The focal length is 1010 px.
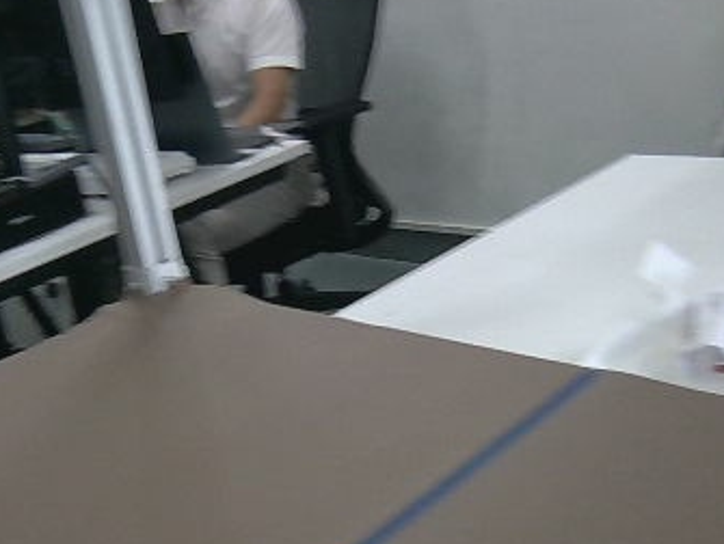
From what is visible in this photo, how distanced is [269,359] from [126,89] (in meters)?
0.262

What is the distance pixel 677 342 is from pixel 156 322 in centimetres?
39.9

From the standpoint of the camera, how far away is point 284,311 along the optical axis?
74.9 centimetres

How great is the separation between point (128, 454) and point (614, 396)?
0.276 meters

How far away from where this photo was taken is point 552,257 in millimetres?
978

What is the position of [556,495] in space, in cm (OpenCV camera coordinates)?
(8.8, 10.1, 45.1)

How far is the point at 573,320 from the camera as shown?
84.5 cm

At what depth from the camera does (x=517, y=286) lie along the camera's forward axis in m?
0.933

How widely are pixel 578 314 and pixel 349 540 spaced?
0.454 meters

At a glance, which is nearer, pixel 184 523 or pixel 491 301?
pixel 184 523

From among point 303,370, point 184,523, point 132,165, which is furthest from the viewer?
point 132,165

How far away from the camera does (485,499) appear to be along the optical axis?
1.501 ft

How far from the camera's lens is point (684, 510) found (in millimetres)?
423

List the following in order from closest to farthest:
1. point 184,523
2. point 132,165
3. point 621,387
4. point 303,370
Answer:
point 184,523 → point 621,387 → point 303,370 → point 132,165

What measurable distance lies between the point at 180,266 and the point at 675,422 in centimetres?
49.1

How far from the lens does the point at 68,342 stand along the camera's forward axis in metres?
0.781

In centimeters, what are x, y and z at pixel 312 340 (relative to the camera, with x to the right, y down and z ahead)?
(-3.4, 4.6, 68.3)

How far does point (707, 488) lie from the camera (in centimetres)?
43.6

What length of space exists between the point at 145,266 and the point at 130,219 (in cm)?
4.2

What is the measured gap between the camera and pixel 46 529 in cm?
51.0

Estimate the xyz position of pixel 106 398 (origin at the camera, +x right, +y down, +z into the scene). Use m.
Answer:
(-0.169, 0.084, 0.657)

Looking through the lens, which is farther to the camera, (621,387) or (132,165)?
(132,165)

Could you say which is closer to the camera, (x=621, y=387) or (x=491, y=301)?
(x=621, y=387)
